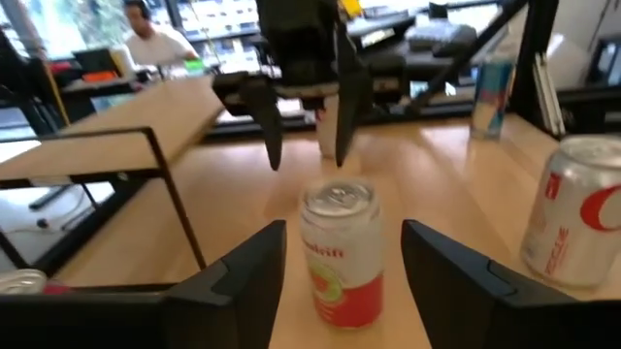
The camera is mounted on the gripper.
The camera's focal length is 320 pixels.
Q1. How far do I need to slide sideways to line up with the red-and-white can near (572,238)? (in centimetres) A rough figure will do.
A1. 20 cm right

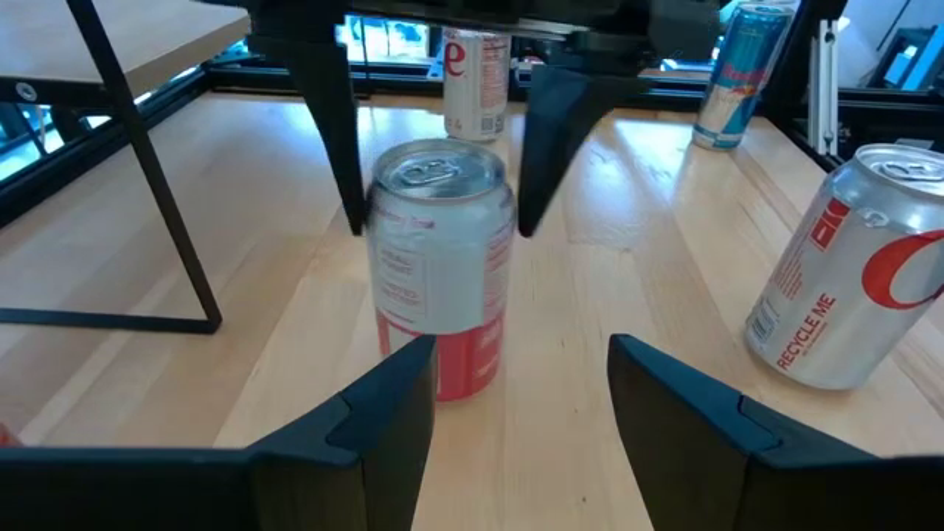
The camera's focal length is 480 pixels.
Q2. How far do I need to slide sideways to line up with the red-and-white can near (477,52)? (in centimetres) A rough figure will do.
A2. 1 cm left

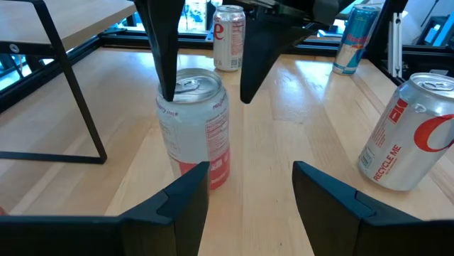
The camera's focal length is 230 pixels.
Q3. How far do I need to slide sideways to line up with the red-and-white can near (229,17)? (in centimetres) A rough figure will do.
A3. 1 cm left

